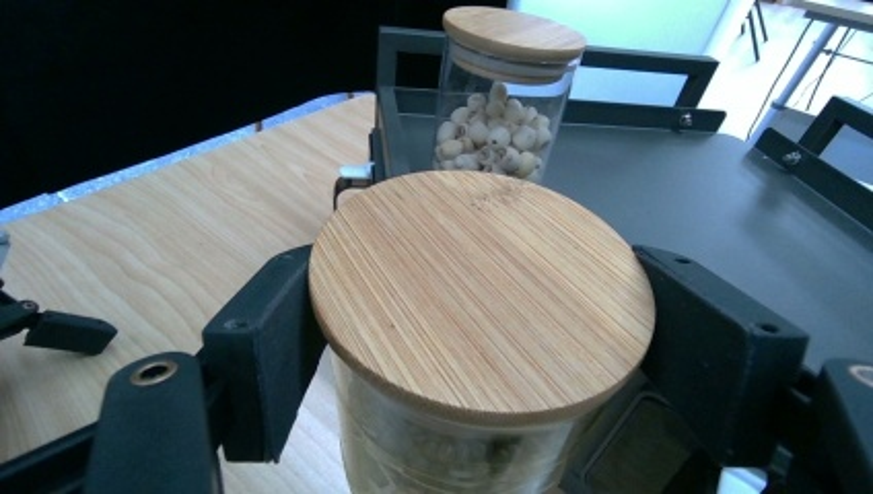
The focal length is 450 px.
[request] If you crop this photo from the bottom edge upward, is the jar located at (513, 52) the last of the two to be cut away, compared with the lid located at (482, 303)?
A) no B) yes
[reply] B
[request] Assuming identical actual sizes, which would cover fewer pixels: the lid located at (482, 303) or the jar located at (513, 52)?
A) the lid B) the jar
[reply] B
